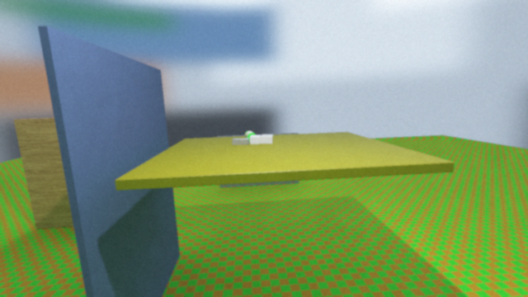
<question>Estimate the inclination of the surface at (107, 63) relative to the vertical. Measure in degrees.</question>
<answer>0 deg</answer>
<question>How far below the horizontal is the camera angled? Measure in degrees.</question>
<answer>10 deg</answer>
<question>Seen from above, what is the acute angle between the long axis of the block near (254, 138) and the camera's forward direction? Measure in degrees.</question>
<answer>83 deg</answer>
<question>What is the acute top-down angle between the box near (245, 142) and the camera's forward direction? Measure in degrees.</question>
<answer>84 deg</answer>
